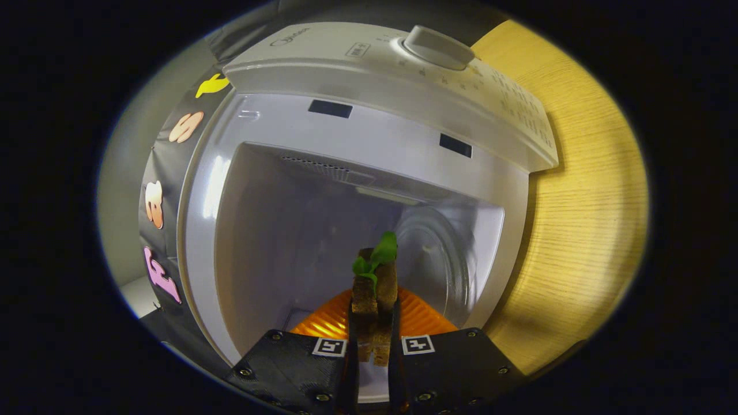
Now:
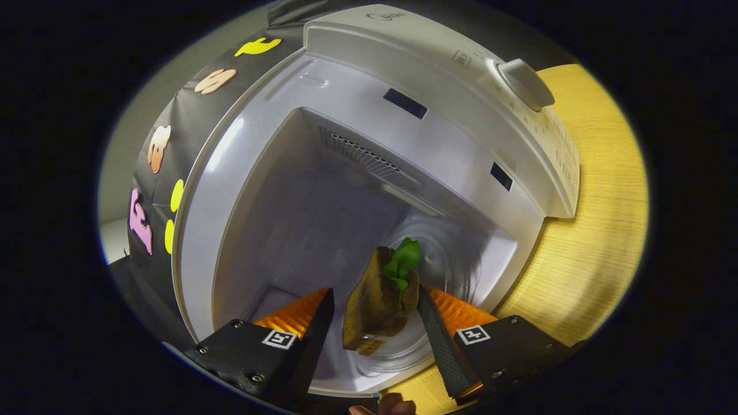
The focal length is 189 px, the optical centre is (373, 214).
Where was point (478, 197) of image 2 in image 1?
[437, 174]
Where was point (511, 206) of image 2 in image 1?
[481, 173]
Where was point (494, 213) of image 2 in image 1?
[464, 185]
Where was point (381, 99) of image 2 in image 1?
[307, 113]
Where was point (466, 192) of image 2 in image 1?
[420, 172]
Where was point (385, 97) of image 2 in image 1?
[310, 109]
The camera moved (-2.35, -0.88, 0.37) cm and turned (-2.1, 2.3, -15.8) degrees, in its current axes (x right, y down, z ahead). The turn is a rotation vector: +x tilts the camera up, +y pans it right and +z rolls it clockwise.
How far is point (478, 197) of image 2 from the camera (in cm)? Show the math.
Match in image 1: (437, 174)
Lens distortion: too large to triangulate
Estimated depth ≈ 10.2 cm
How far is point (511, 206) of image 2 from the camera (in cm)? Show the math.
Match in image 1: (481, 173)
Lens distortion: too large to triangulate
Estimated depth ≈ 11.0 cm
